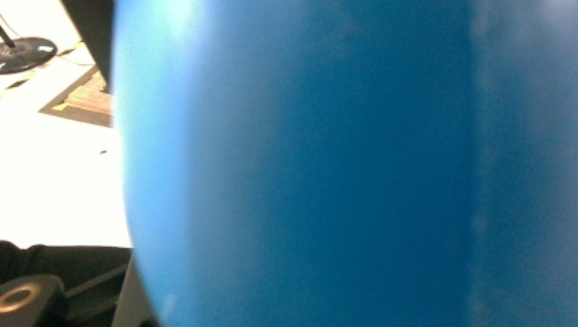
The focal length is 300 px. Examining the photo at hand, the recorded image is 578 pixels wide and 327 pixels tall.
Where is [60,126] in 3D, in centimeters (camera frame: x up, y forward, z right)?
(14.5, 115.5, -89.5)

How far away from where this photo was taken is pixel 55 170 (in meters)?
0.990

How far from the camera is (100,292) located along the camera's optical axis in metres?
0.067

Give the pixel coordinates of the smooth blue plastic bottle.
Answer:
(307,164)

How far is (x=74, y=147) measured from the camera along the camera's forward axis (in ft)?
3.553

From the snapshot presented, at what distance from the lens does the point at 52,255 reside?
403 millimetres

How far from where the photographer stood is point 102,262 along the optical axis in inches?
15.64

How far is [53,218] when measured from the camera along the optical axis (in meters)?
0.838

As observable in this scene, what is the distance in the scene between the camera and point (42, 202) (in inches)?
34.80

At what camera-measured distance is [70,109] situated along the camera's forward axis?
1247 millimetres
